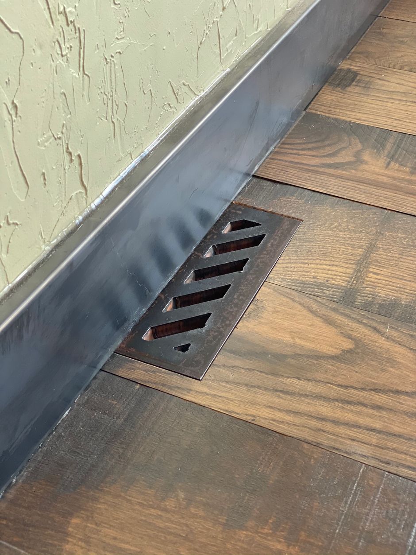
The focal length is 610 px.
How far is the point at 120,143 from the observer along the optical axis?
0.71 m

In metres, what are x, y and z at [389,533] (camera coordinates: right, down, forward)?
(0.17, 0.24, 0.58)

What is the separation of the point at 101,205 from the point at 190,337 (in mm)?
207

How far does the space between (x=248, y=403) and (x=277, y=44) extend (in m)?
0.62

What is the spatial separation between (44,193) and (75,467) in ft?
0.93

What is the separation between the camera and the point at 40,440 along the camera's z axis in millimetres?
665

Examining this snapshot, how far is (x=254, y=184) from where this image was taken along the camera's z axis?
3.38ft

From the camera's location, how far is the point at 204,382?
728 mm

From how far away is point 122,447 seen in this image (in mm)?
661

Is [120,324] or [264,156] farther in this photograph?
[264,156]

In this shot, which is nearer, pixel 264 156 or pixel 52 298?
pixel 52 298

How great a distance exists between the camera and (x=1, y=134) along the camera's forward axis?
1.71 ft

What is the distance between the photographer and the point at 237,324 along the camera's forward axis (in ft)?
2.60

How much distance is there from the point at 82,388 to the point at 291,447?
250mm

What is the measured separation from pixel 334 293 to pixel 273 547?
36 centimetres

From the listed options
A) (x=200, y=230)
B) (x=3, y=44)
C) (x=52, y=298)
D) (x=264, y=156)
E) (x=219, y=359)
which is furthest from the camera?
(x=264, y=156)

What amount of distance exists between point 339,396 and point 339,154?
53 cm

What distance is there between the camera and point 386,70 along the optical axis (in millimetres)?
1332

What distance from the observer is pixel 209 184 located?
35.6 inches

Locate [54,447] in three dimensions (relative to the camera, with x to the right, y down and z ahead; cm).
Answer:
(-17, 18, 66)

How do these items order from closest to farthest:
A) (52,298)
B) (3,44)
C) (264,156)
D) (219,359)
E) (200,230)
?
(3,44) < (52,298) < (219,359) < (200,230) < (264,156)

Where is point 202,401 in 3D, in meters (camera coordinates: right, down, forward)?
(-0.01, 0.14, 0.71)

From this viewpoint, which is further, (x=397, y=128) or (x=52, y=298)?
(x=397, y=128)
